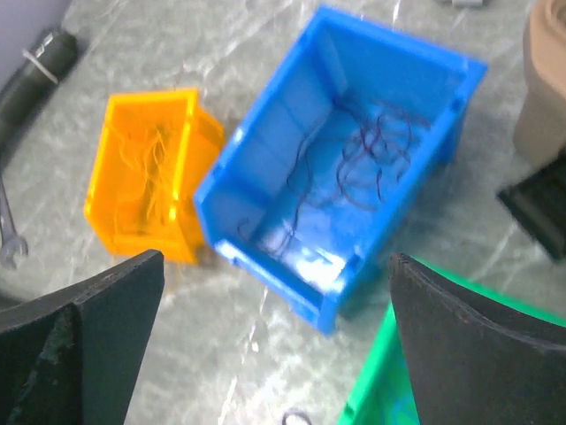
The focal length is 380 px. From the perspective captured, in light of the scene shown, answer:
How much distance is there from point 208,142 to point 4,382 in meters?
0.376

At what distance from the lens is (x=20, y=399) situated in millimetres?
72

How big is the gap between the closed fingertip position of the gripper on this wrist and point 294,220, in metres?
0.263

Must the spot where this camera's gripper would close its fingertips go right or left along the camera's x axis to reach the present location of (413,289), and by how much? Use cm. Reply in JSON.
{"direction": "right", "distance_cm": 4.4}

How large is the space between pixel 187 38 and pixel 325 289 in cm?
38.9

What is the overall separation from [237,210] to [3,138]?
1.442 ft

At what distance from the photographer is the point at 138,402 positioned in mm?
433

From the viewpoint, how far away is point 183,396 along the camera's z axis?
16.39 inches

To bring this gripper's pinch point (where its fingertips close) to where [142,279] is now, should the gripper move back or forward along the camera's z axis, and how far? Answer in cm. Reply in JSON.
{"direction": "back", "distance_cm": 2.1}

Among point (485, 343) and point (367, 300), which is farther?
point (367, 300)

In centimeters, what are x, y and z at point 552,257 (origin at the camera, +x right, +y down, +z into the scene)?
(14.7, 2.4, 20.6)

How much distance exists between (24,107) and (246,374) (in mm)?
513

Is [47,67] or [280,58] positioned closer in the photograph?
[280,58]

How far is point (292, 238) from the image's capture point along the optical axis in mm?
409

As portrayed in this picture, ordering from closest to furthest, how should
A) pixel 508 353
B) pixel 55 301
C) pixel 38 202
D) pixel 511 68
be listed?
pixel 508 353 < pixel 55 301 < pixel 511 68 < pixel 38 202

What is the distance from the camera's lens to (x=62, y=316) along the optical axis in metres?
0.084

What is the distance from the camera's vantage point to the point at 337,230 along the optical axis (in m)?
0.394

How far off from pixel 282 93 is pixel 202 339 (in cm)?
27.3

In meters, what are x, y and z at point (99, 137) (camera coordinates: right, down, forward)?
(-0.260, -0.106, 0.546)

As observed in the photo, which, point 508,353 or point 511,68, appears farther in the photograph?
point 511,68

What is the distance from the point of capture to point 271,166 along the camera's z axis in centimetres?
39.3

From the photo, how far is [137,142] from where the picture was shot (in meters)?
0.472

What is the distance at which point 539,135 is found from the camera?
11.26 inches

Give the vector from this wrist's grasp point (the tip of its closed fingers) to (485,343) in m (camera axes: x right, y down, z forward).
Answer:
(0.043, 0.008, -0.075)

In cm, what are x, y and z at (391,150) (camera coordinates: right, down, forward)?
(11.1, -6.3, 39.1)

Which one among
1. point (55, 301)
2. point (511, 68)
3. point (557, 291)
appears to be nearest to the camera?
point (55, 301)

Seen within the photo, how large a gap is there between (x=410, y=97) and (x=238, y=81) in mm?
221
